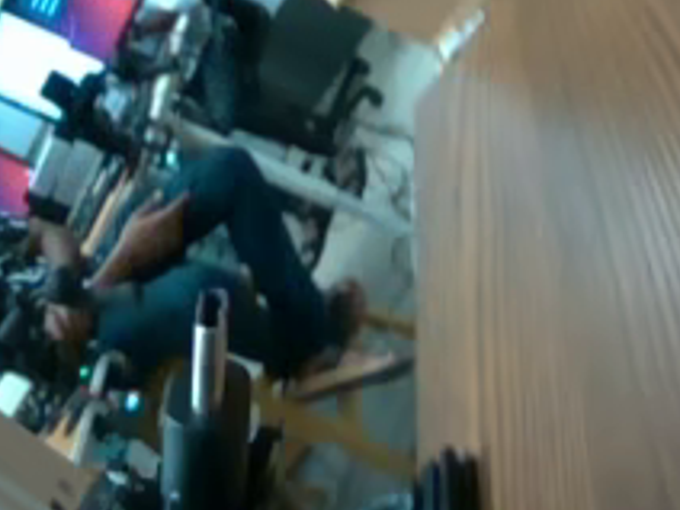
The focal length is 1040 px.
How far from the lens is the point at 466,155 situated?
0.755 m

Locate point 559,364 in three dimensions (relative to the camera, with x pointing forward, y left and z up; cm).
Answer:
(54.2, -10.7, -5.3)

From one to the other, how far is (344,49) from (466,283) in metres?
2.867

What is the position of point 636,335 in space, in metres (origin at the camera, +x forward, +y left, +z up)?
(0.499, -0.133, -0.035)

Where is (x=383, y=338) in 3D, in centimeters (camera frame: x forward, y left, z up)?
(245.6, -9.2, -18.6)

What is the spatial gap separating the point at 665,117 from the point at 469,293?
17.2 centimetres

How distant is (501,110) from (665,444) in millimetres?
329

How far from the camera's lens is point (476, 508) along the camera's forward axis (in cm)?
55.2

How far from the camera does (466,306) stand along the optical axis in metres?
0.660

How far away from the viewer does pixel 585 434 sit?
50.1cm

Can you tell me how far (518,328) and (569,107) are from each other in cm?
14.6

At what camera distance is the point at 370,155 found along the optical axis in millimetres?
3589

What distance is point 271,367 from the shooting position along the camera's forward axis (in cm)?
245.0

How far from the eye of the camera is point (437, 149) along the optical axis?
0.805 m

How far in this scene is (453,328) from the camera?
662 mm

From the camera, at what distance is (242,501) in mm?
85
